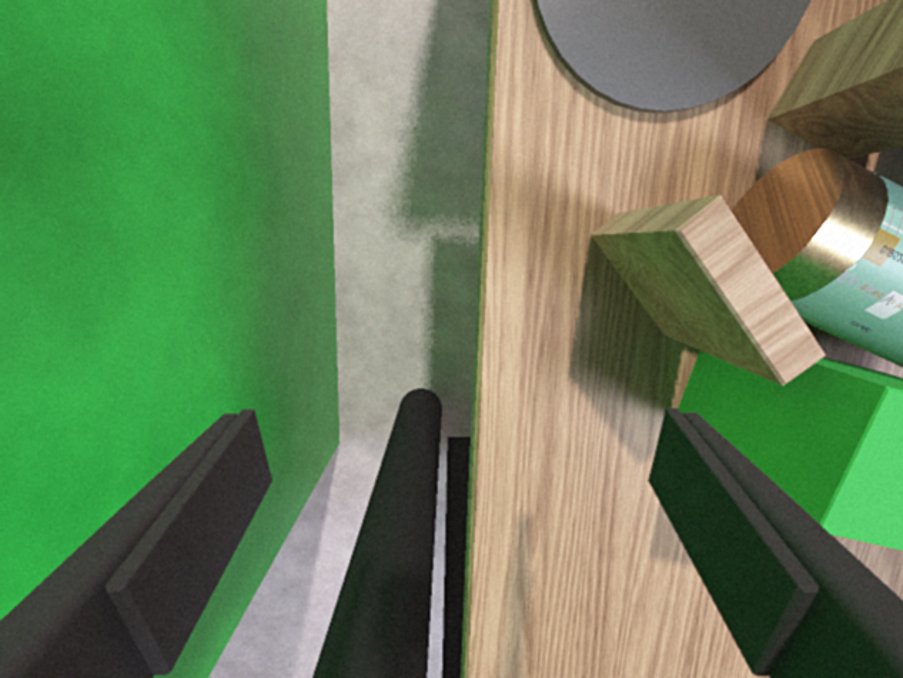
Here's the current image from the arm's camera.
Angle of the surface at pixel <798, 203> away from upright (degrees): 0
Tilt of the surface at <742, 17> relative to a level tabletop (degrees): 0
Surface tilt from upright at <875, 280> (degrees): 67
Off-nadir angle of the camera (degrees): 13
